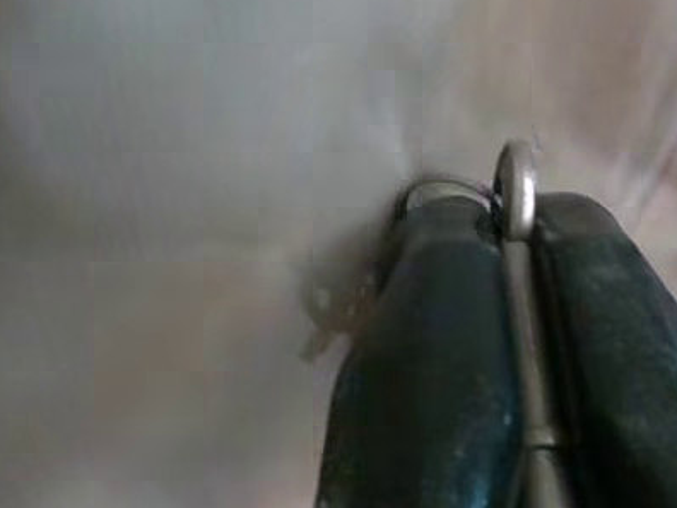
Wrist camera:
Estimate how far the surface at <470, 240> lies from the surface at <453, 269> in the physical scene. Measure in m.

roughly 0.006 m

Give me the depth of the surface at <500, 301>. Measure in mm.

roughly 64 mm

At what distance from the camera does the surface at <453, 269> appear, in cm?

roughly 6.5 cm

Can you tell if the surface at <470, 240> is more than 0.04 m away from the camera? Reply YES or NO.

YES

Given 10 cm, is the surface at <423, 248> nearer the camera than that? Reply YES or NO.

YES

